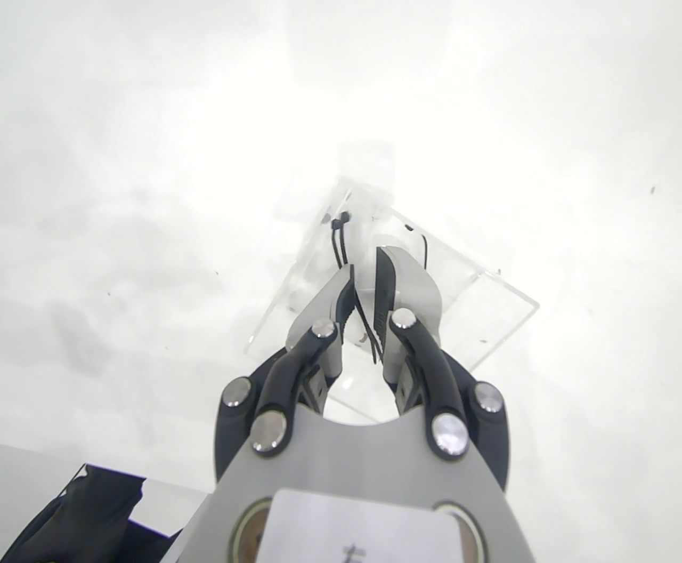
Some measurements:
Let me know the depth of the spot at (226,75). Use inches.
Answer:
4.4 inches
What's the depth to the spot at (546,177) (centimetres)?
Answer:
11.6 centimetres
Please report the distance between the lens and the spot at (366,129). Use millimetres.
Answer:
114 millimetres
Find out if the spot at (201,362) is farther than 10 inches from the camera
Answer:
no
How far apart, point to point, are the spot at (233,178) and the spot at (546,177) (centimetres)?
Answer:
15.9 centimetres
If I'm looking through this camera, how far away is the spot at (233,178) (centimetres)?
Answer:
12.6 centimetres
